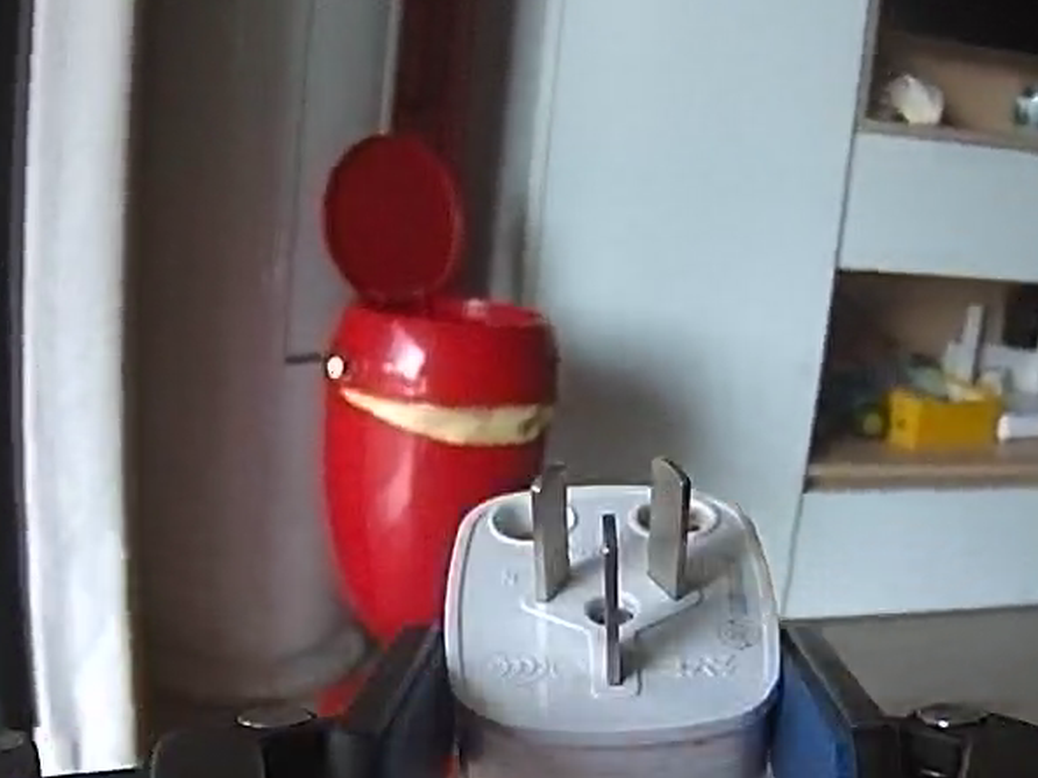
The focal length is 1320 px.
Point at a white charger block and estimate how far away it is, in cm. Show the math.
Location: (563, 747)
Edges: (446, 657), (779, 657)
Span in the image = 779 - 446 = 333 px
True span ≈ 3.4 cm
Depth = focal length · true span / span in the image = 1320 · 3.4 / 333 = 13.5 cm
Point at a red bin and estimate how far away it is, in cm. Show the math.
Location: (437, 382)
Edges: (325, 387), (555, 389)
Span in the image = √((555 - 325)² + (389 - 387)²) = 230 px
True span ≈ 23.8 cm
Depth = focal length · true span / span in the image = 1320 · 23.8 / 230 = 136.6 cm
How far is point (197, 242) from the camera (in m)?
1.42
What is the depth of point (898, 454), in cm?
205.2
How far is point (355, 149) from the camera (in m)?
1.45
